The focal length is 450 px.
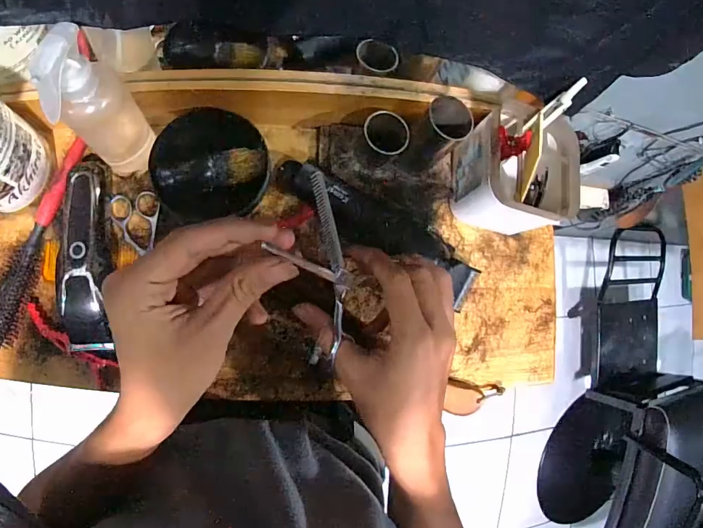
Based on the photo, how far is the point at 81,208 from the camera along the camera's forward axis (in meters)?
0.316

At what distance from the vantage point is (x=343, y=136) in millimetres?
395

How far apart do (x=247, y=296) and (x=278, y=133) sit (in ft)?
0.757

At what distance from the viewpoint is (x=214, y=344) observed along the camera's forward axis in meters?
0.214

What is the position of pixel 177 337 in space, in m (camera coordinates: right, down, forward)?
(-0.082, 0.036, 0.200)

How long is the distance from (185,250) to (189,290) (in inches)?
1.57

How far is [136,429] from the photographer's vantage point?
21.4 centimetres

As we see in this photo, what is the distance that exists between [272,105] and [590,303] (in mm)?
1452

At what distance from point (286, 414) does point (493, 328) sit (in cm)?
21.6

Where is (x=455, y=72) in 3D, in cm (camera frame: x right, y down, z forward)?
(10.9, -18.0, 39.7)

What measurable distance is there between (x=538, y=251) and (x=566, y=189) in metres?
0.095

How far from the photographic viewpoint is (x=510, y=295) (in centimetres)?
43.2

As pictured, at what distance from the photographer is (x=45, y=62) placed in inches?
7.02

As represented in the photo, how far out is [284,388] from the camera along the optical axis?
14.86 inches

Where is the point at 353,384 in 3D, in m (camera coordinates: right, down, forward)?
(0.003, 0.076, 0.278)

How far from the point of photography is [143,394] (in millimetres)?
205

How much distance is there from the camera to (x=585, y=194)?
2.857ft
